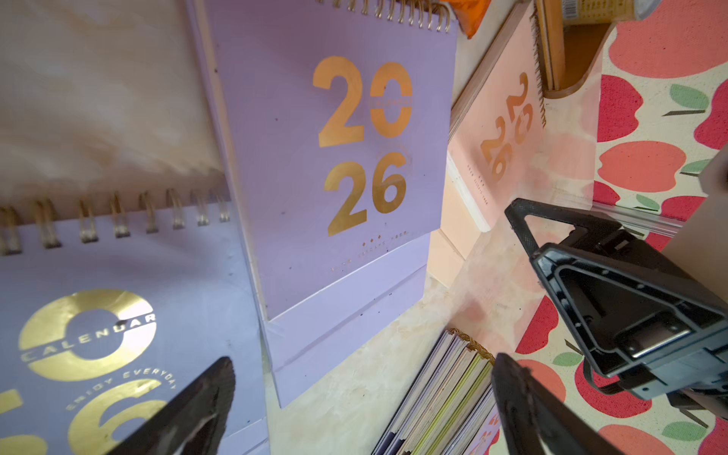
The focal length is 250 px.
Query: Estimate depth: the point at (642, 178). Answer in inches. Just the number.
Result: 23.2
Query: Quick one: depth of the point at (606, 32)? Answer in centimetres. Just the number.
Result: 25.0
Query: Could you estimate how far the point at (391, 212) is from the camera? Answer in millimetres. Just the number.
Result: 173
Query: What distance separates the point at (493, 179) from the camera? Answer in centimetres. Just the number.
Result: 26.2
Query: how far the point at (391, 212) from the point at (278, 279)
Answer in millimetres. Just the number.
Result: 83
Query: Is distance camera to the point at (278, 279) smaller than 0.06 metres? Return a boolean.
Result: false
